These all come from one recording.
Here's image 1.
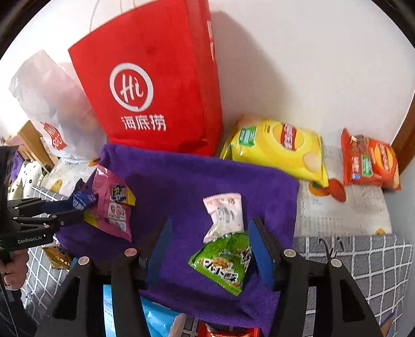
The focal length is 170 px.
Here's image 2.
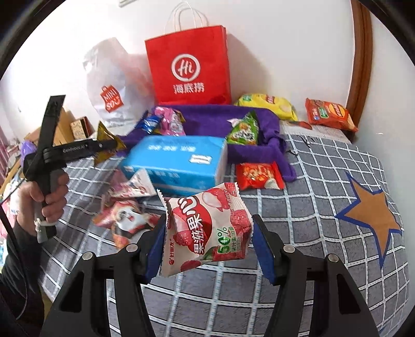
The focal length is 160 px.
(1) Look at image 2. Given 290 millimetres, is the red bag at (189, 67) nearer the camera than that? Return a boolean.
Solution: False
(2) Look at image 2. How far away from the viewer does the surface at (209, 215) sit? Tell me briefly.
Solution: 104 millimetres, roughly.
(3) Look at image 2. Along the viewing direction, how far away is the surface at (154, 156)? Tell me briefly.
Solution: About 222 millimetres from the camera.
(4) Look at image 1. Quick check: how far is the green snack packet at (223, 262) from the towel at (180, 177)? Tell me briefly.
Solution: That's roughly 157 millimetres.
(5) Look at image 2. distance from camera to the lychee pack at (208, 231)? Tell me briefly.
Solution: Maybe 99 millimetres.
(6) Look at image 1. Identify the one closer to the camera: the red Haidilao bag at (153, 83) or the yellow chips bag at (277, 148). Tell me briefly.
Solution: The red Haidilao bag is in front.
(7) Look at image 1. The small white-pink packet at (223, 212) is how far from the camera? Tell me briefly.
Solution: 206 millimetres.
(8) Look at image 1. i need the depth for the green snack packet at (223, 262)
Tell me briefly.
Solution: It's 147 millimetres away.
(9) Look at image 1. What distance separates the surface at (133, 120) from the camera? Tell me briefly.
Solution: About 258 millimetres.
